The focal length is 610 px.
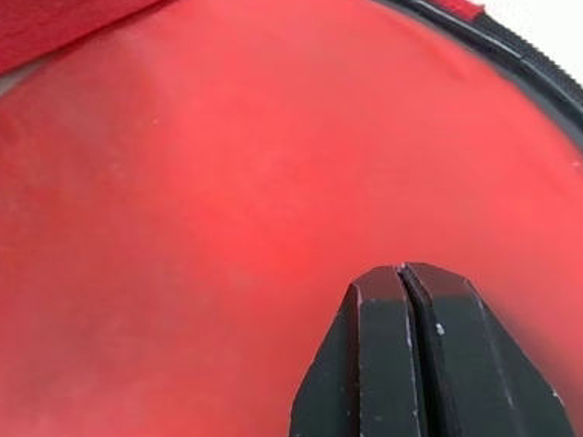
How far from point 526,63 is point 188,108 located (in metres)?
0.074

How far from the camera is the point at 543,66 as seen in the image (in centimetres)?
13.9

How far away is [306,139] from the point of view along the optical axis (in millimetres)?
122

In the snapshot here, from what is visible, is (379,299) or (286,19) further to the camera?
(286,19)

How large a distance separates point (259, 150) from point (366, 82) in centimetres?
2.7

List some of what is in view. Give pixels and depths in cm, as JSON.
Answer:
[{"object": "red case", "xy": [229, 242], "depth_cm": 11.3}]

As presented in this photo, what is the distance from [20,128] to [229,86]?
44 mm

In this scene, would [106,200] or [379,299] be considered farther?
[106,200]

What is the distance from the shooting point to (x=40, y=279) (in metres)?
0.112

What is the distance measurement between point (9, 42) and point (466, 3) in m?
0.105

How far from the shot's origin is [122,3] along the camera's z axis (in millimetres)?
143

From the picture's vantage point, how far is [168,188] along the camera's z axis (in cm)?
12.0

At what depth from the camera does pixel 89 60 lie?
0.450ft

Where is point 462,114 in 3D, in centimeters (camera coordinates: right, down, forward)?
(3.4, -2.1, 12.0)

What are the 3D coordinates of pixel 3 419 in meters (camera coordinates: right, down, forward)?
(-0.046, 0.032, 0.100)

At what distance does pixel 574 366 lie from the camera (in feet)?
0.300

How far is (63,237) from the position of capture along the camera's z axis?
0.116 metres
